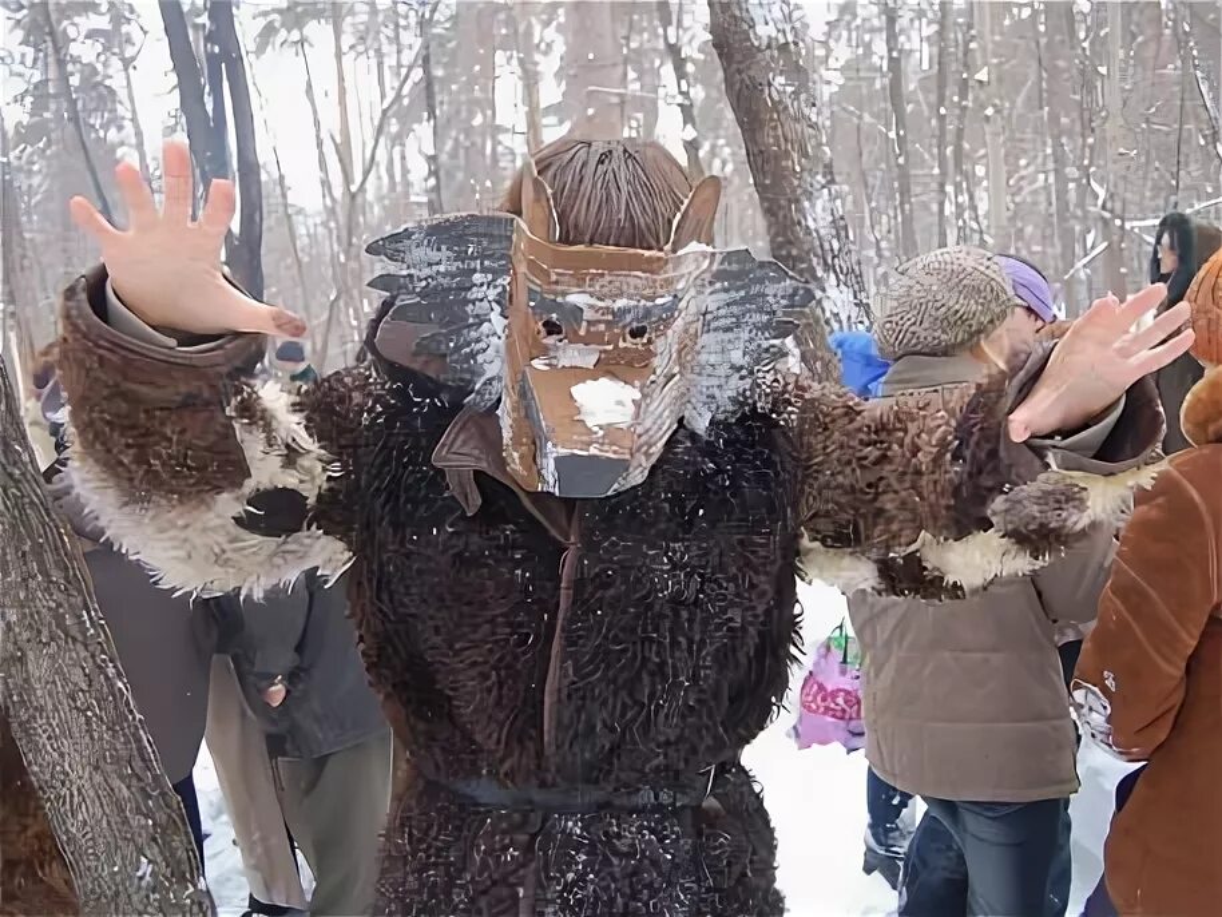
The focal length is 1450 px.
- For this image, is the camera closer to the gray knit hat at (941, 304) or not, when compared with the coat sleeve at (960, 480)?
- No.
- Report the depth value at point (1171, 23).
- Point (1171, 23) sits about 9.4 ft away.
- the cardboard bear mask vs point (1163, 141), which is further away
- That would be point (1163, 141).
- How far away does point (679, 354) sit from the point where this was shot?
- That's 5.2 ft.
- Range to point (34, 564)?
- Roughly 5.8 ft.
- How far is it from the coat sleeve at (960, 480) over to the gray knit hat at (941, 304)?
- 2.4 ft
